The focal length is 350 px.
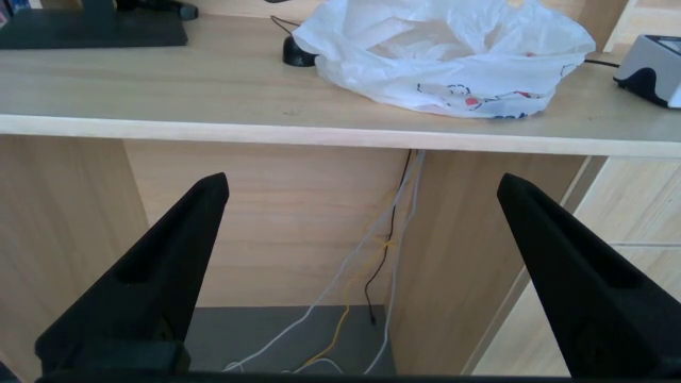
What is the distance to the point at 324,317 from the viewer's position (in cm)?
116.7

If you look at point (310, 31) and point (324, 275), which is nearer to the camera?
point (310, 31)

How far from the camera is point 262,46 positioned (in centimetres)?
51.4

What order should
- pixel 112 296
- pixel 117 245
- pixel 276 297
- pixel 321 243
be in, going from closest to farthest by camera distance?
pixel 112 296 → pixel 117 245 → pixel 321 243 → pixel 276 297

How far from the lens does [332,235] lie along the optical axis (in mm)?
1029

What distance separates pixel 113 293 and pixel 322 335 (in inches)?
45.05

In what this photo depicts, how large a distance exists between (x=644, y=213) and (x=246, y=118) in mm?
526

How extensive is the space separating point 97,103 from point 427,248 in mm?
698

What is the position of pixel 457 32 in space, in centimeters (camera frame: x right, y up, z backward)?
(15.8, 21.9, -45.7)

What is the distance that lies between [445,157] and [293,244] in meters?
0.532

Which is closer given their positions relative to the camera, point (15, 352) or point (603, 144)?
point (603, 144)

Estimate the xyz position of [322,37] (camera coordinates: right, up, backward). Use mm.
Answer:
(-17, 163, -352)

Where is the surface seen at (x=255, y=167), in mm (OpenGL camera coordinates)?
(-210, 70, -862)

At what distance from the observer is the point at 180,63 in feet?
1.469

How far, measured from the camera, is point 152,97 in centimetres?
37.7

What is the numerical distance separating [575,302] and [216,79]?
0.429 meters

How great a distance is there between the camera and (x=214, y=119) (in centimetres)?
35.2

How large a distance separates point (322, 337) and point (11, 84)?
1.005 metres

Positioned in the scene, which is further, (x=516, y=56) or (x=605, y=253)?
(x=516, y=56)

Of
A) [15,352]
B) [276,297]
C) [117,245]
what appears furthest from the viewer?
[276,297]

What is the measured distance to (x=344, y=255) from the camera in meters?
1.087

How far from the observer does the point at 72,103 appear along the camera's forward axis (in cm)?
35.6

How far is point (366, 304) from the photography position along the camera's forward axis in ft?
4.003
